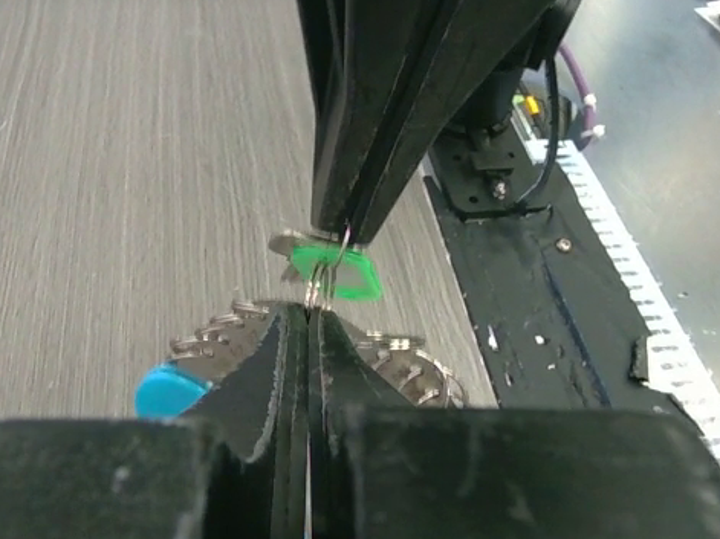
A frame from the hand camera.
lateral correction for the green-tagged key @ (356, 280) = right
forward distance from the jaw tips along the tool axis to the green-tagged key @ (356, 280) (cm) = 1.1
